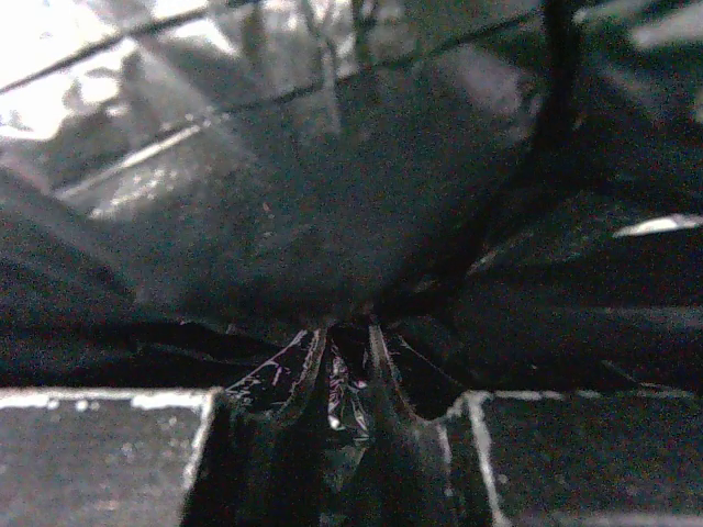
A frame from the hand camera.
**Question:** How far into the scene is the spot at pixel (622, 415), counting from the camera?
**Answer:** about 0.033 metres

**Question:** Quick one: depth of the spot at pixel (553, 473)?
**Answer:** about 0.031 metres

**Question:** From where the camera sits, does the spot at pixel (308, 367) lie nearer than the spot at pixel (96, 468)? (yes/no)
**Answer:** no

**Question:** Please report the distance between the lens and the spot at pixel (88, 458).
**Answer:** about 0.031 metres

